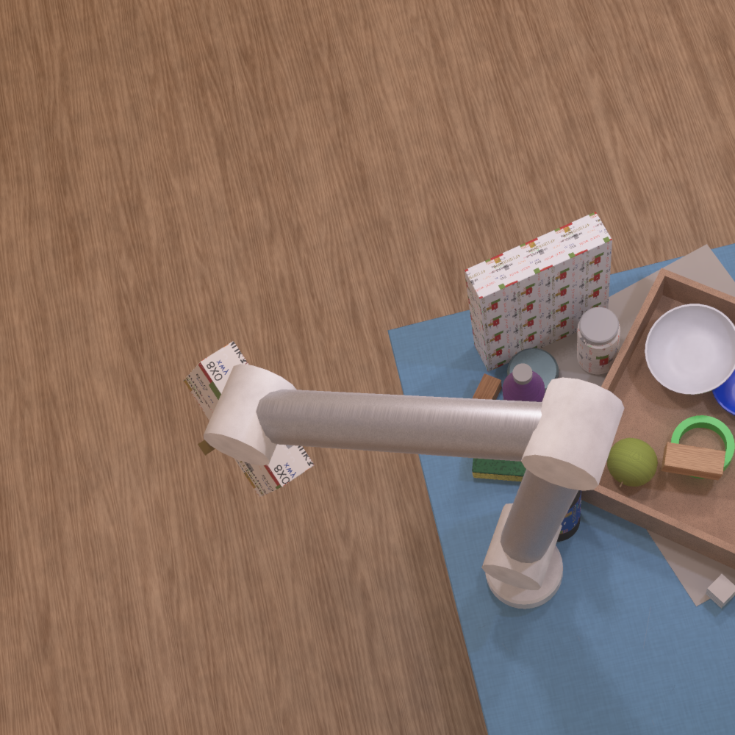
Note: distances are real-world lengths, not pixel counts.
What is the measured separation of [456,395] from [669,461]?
381 mm

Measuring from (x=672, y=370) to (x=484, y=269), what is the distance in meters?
0.391

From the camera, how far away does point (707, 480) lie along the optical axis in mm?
2414

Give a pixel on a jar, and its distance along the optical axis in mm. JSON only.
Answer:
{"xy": [597, 340], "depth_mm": 2394}

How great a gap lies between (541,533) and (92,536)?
1.452m

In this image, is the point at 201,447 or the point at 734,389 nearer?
the point at 201,447

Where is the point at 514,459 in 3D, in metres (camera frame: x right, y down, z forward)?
(0.173, 0.108, 1.777)

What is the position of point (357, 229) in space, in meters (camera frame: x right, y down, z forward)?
(-0.023, -0.317, 3.463)

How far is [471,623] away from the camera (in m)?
2.371

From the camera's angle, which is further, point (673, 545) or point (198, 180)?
point (198, 180)

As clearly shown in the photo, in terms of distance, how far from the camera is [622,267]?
10.975ft

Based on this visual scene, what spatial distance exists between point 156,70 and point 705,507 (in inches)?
76.19

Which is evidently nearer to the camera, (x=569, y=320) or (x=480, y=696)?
(x=480, y=696)

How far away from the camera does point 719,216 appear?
3.366 metres

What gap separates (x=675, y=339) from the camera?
97.42 inches

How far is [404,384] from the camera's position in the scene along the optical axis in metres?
2.548

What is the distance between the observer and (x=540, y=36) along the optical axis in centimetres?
361.4

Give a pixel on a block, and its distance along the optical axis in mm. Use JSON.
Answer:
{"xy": [693, 461], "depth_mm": 2351}

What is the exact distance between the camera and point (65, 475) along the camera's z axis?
3.306m
